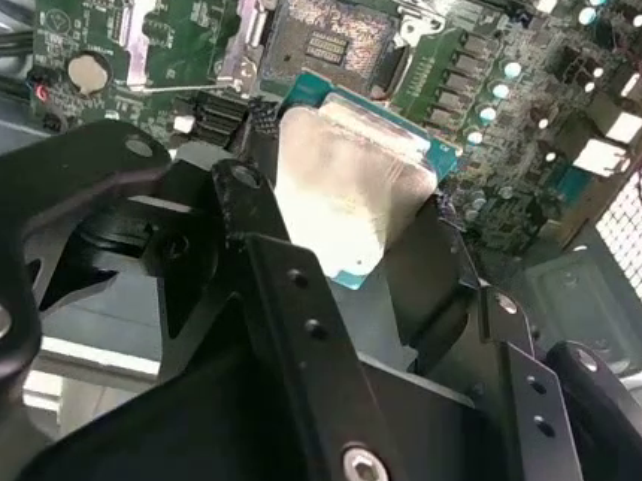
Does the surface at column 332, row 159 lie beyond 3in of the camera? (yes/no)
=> yes
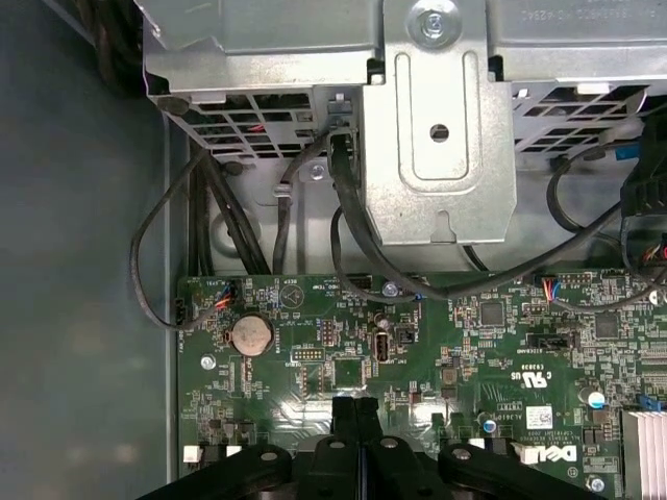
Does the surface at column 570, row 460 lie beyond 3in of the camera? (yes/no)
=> yes
